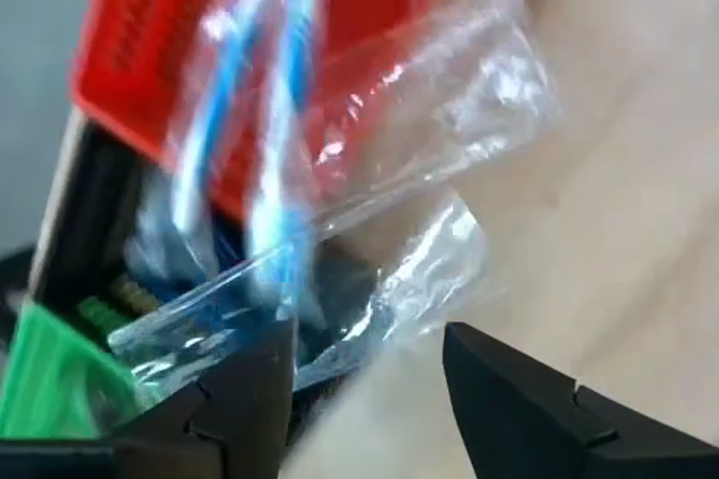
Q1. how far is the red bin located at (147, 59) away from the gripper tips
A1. 16.4 centimeters.

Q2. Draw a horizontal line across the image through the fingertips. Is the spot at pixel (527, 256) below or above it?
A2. Above.

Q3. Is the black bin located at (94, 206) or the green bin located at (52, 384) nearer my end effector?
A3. The black bin.

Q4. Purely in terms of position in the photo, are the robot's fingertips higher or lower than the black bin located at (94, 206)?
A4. Lower.

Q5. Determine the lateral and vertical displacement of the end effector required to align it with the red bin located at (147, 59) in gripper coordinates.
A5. Left 8.6 centimeters / up 7.0 centimeters.

